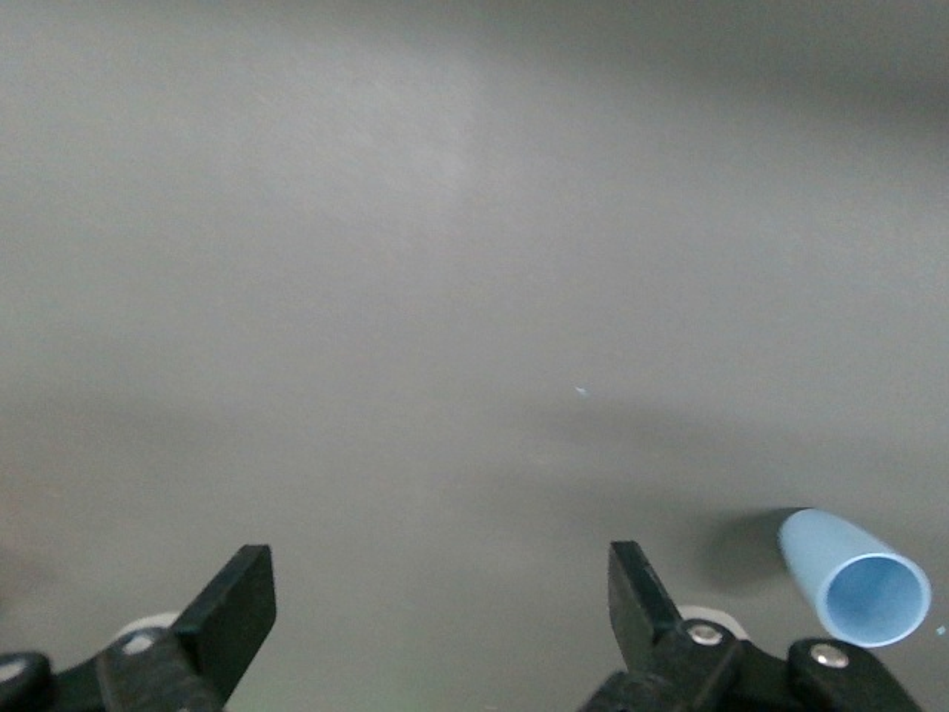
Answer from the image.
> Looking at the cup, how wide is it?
Roughly 80 mm.
